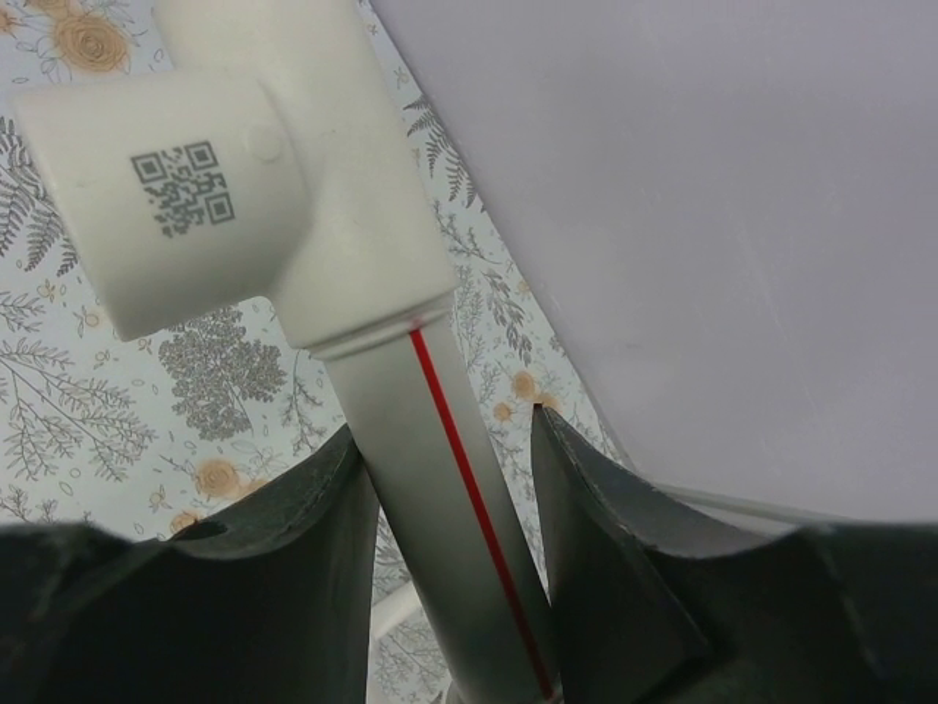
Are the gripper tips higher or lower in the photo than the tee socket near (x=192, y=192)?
lower
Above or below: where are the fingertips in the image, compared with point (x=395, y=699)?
above
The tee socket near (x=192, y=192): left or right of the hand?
left
